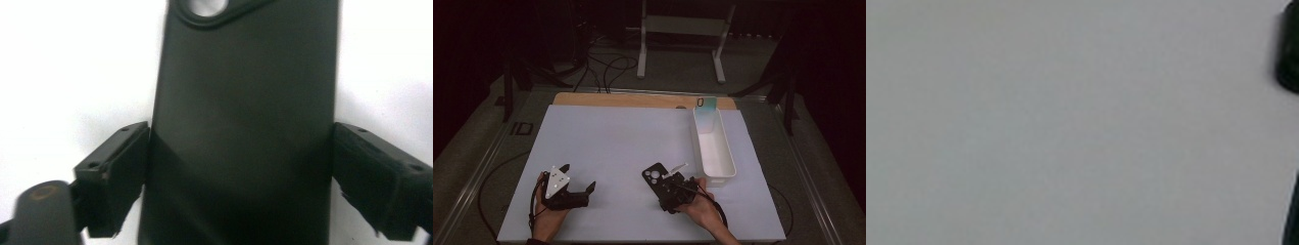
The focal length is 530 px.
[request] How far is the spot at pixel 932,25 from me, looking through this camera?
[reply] 27.9 cm
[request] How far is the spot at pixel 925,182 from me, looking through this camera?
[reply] 19.8 cm
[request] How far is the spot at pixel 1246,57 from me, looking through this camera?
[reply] 27.8 cm
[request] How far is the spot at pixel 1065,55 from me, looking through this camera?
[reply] 26.8 cm
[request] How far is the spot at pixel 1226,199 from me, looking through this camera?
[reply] 20.9 cm
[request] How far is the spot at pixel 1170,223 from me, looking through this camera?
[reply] 19.7 cm
